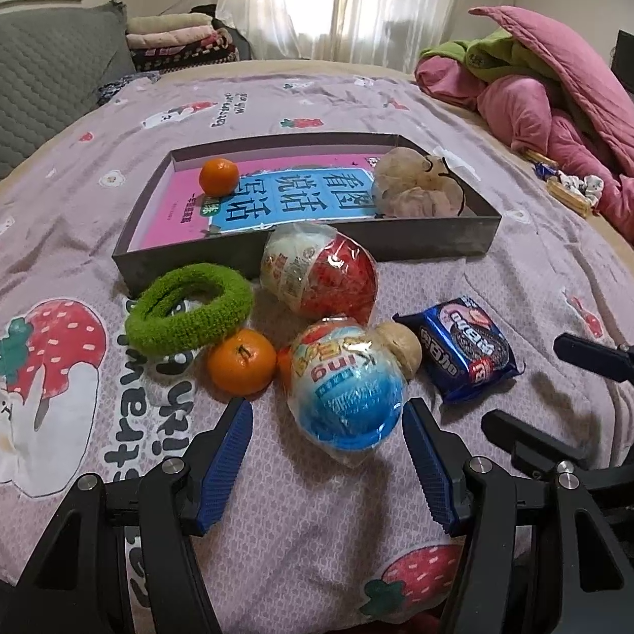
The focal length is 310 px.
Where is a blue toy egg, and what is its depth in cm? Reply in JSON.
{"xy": [348, 393], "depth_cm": 11.9}
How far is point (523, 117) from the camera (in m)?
0.471
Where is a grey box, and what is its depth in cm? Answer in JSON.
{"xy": [437, 239], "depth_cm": 23.0}
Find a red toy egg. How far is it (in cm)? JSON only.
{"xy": [320, 277], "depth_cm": 15.7}
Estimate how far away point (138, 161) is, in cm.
33.6
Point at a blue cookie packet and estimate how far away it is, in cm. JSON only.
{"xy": [465, 353], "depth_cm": 15.9}
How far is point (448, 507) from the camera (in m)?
0.067
